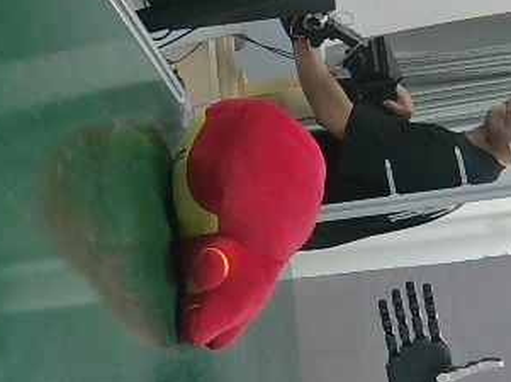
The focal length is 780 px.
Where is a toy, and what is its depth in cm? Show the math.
Position in the image: (247, 163)
Endpoints: (179, 224), (313, 224)
Span in pixels = 313 - 179 = 134 px
Real span ≈ 10.2 cm
Depth = focal length · real span / span in pixels = 780 · 10.2 / 134 = 59.4 cm
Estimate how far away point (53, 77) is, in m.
0.370
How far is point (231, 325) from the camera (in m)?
0.587
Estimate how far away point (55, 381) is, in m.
0.331
